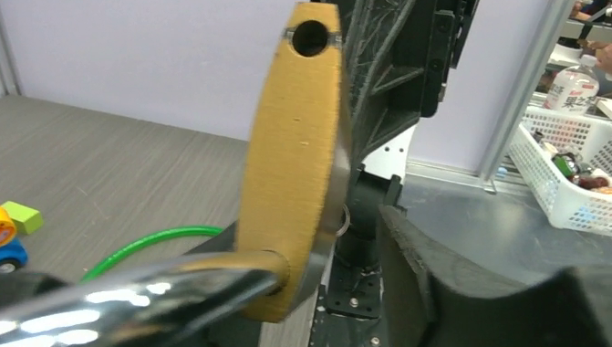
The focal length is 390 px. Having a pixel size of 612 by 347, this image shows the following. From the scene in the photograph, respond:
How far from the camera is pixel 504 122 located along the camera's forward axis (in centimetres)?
71.8

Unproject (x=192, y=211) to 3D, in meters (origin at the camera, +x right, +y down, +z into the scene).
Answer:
(-0.172, 0.058, 0.618)

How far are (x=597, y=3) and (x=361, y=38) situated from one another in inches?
34.45

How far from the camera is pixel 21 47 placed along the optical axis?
817 millimetres

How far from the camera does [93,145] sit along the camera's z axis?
2.389 feet

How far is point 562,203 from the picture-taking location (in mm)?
647

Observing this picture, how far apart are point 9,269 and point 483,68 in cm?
75.7

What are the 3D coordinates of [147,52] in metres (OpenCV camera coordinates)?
(-0.305, -0.234, 0.774)

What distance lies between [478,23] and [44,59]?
842 millimetres

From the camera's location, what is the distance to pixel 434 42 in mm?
172

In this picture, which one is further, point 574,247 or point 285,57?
point 574,247

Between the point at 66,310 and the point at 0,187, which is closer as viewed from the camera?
the point at 66,310

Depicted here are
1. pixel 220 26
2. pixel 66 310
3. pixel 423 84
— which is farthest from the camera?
pixel 220 26

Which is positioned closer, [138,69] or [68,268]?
[68,268]

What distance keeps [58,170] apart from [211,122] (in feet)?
0.93

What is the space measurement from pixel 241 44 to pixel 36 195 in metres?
0.41

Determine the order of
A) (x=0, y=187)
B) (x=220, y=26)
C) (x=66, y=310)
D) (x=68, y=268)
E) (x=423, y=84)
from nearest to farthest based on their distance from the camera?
(x=66, y=310), (x=423, y=84), (x=68, y=268), (x=0, y=187), (x=220, y=26)

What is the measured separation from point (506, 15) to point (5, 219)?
763 millimetres

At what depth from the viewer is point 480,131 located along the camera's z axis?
0.75 metres

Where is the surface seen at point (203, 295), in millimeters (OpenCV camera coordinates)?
(-18, 21, 70)

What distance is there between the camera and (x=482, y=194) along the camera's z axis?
745 millimetres

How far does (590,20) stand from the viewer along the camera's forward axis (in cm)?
71.9

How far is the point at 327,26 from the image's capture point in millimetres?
82
